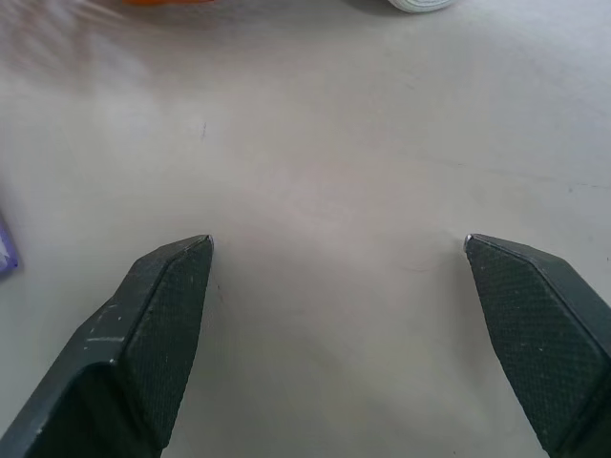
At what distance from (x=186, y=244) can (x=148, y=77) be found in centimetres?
7.3

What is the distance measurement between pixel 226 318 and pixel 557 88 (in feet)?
0.457

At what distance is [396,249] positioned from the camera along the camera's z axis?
108 millimetres

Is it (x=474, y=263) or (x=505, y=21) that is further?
(x=505, y=21)

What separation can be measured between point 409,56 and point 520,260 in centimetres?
9.3

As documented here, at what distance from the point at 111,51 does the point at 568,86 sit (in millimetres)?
165

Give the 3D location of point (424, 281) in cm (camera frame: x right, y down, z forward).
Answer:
(3.3, 1.4, 10.4)

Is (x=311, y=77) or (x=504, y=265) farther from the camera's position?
(x=311, y=77)

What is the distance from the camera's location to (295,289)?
0.339ft

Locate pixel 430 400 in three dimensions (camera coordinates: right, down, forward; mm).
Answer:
(31, 42, 93)

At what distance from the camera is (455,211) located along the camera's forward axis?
113 millimetres

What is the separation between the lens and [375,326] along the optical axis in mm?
100

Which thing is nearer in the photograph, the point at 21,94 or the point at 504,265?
the point at 504,265

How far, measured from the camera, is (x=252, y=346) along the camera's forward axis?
0.317 feet

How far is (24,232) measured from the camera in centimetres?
10.5

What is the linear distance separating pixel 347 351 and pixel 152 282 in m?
0.053

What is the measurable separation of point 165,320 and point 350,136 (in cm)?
8.1

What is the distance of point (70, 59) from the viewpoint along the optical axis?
0.131 m

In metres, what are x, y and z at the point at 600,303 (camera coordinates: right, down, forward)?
(0.050, 0.013, 0.063)

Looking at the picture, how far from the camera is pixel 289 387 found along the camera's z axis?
0.306ft

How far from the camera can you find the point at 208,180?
115mm
